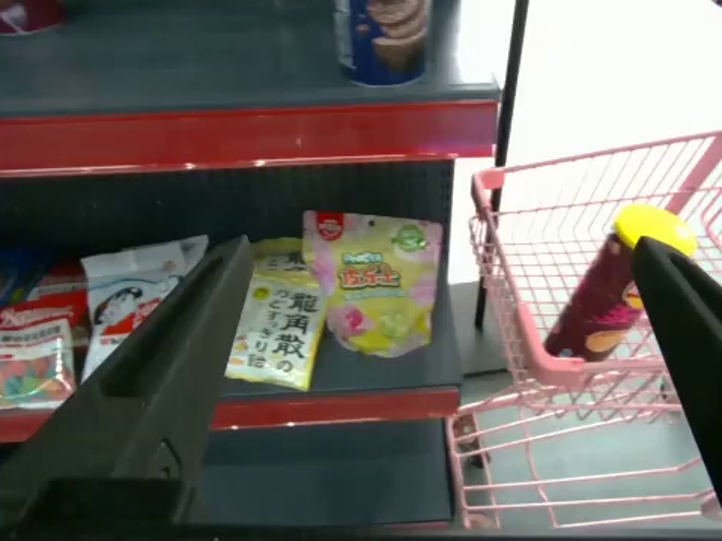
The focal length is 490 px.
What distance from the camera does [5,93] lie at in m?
0.384

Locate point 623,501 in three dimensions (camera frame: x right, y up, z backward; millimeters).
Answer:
(547, -482, -980)

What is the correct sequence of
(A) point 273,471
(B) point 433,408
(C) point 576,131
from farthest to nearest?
(C) point 576,131
(A) point 273,471
(B) point 433,408

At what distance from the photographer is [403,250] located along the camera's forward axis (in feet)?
1.946

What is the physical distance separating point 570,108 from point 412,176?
6.230ft

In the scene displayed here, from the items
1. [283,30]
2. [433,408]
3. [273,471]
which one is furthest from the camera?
[273,471]

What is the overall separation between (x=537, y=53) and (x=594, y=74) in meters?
0.338

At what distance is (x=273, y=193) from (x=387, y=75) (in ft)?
1.541

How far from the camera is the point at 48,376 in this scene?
2.285 feet

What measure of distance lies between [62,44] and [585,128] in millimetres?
2194

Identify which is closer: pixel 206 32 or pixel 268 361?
pixel 206 32

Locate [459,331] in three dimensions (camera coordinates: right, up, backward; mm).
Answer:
(263, -163, -1296)

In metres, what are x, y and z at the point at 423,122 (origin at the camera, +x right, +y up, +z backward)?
(0.045, 0.106, -0.347)

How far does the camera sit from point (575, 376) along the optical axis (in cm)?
42.2

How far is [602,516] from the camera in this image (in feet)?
3.244

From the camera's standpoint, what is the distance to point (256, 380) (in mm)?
677

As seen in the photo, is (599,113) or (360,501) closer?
(360,501)

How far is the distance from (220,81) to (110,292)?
0.486 meters

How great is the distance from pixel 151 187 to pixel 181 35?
1.230ft

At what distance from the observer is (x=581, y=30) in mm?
2769

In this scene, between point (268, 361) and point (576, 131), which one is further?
point (576, 131)

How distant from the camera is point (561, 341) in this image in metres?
0.508

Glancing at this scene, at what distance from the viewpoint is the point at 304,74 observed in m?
0.373
